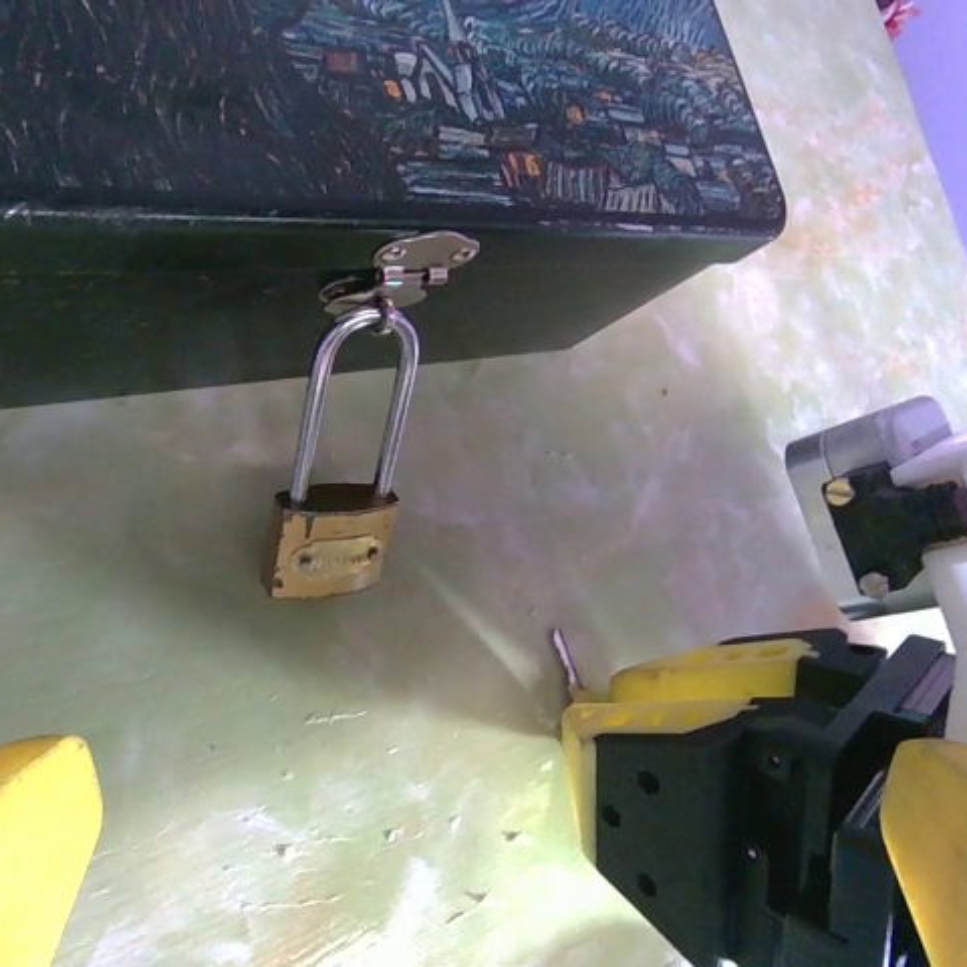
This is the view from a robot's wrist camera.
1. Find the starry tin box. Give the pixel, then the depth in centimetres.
[198, 283], 13.7 centimeters
